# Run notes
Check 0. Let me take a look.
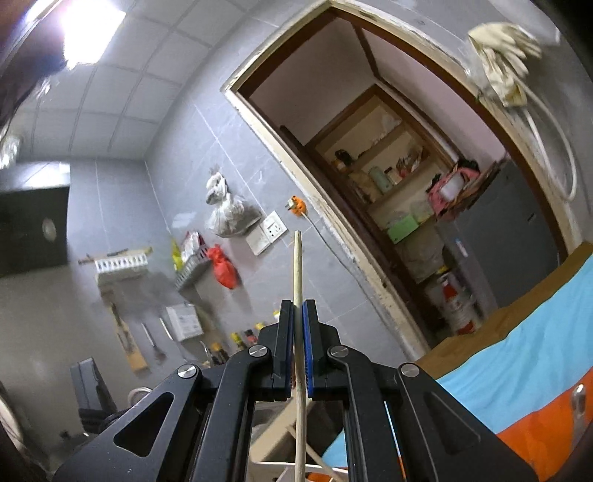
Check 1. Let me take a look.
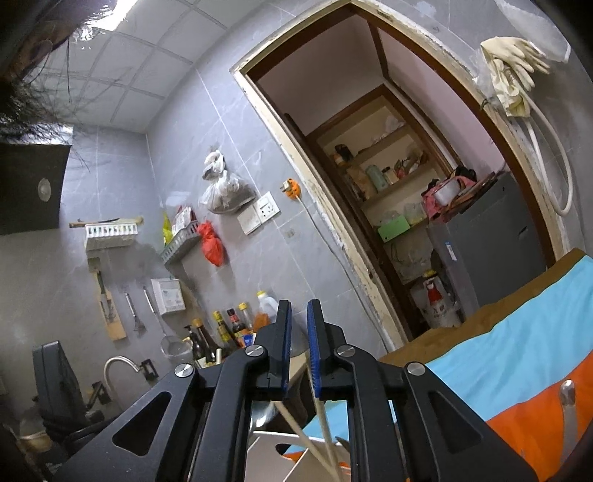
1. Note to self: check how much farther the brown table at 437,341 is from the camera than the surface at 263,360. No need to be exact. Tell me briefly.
It's 227 mm deeper.
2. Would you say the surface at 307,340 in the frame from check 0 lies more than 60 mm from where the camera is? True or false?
true
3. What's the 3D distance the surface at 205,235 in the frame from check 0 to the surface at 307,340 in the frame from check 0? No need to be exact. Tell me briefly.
It comes to 993 mm.
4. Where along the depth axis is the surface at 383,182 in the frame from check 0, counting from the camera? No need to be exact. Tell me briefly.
1787 mm, roughly.
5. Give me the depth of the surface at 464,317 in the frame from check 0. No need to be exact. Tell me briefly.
Roughly 1207 mm from the viewpoint.
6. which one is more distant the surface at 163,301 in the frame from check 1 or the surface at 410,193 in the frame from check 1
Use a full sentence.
My answer is the surface at 410,193 in the frame from check 1.
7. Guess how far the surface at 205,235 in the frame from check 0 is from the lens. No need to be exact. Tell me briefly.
I'd say 988 mm.
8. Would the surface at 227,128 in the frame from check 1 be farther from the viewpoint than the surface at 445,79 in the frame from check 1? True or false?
true
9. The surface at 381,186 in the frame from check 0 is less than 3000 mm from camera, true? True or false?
true
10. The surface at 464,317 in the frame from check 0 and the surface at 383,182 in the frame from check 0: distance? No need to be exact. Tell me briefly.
About 1264 mm apart.
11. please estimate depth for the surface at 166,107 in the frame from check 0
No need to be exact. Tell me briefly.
1053 mm, roughly.
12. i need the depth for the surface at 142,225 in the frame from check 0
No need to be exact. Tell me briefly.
I'd estimate 1025 mm.
